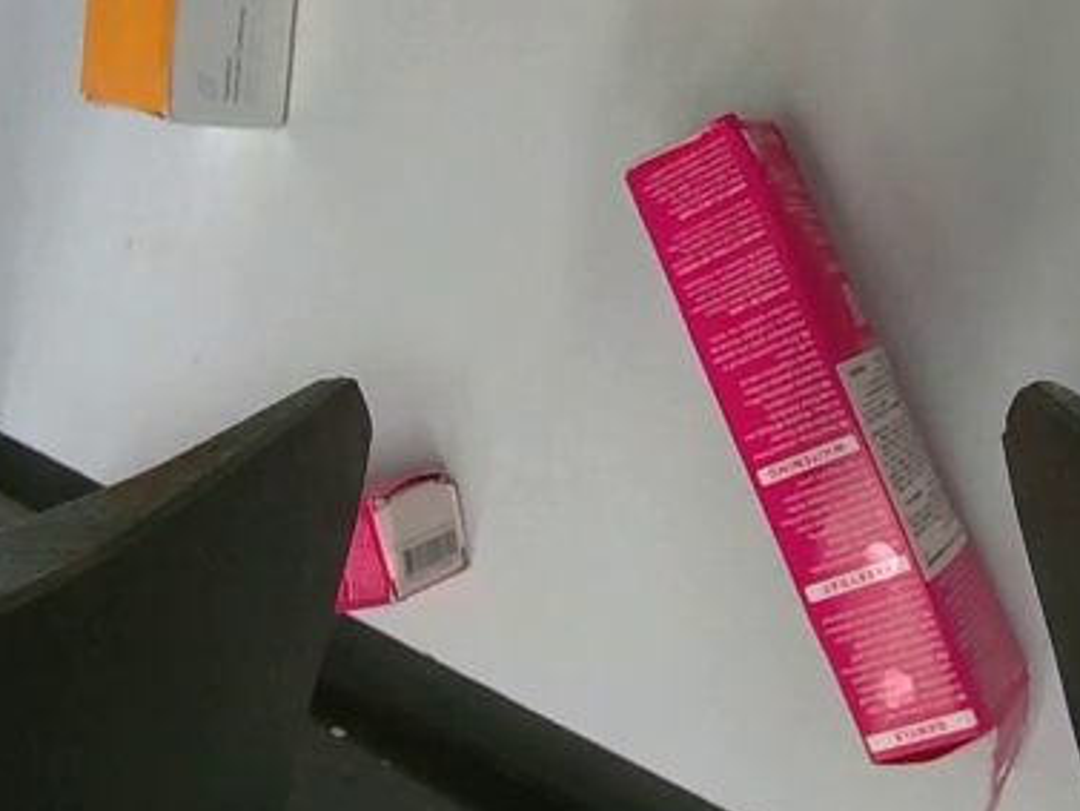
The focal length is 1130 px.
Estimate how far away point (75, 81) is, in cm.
42.1
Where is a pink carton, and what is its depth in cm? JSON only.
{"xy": [815, 428], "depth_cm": 26.7}
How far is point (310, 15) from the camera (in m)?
0.371
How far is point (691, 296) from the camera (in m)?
0.278
